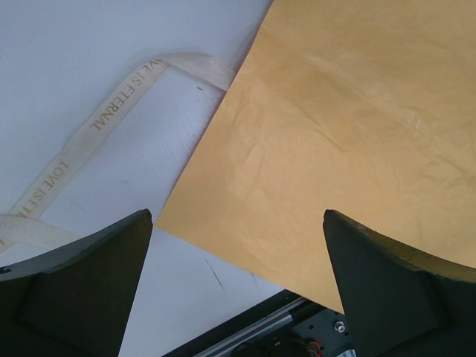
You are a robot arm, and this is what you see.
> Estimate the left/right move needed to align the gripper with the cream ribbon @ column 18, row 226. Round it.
23 centimeters left.
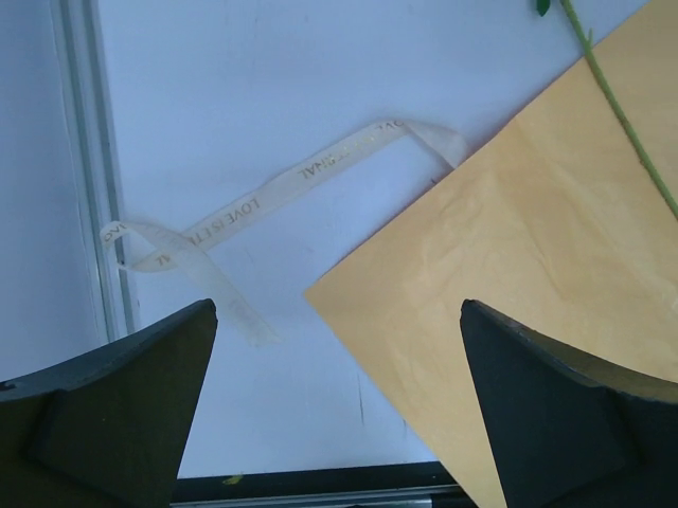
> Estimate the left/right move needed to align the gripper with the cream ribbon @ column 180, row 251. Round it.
15 centimeters left.
